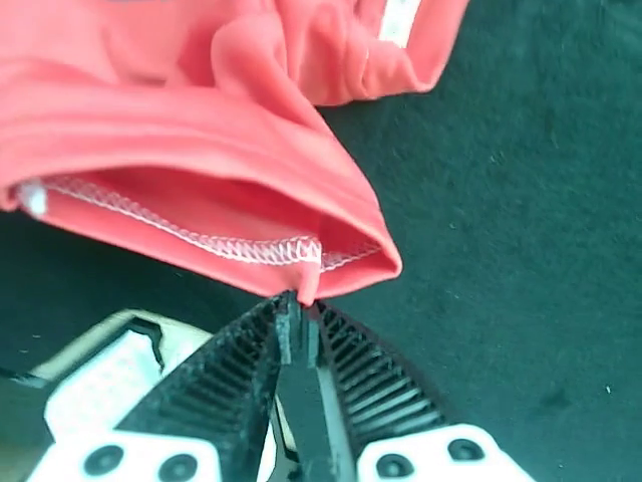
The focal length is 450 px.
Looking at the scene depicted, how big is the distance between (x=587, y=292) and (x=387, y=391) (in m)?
0.183

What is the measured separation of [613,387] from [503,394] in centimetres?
6.1

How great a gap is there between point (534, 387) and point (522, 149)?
5.10 inches

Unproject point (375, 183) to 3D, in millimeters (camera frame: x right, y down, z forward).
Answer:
(27, -24, 208)

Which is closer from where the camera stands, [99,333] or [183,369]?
[183,369]

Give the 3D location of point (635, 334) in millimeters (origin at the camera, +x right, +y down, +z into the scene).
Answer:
(168, 52, 239)

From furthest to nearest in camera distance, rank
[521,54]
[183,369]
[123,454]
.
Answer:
[521,54], [183,369], [123,454]

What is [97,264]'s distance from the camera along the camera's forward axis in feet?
0.700

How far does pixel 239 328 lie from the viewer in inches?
4.48

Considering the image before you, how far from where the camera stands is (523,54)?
193 millimetres

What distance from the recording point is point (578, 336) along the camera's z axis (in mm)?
238

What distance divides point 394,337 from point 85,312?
152 millimetres

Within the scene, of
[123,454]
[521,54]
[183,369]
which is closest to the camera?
[123,454]

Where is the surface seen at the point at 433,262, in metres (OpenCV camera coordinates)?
(0.057, 0.013, 0.221)

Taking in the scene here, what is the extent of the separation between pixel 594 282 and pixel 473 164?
0.295 feet

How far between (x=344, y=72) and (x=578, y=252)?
0.475ft

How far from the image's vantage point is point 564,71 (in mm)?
195

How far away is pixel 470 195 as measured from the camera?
0.211 metres

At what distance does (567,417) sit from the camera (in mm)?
254

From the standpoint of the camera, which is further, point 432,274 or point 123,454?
point 432,274

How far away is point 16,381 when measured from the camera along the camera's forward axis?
229 mm

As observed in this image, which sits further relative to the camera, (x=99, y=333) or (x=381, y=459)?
(x=99, y=333)

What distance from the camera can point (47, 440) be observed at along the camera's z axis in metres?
0.241
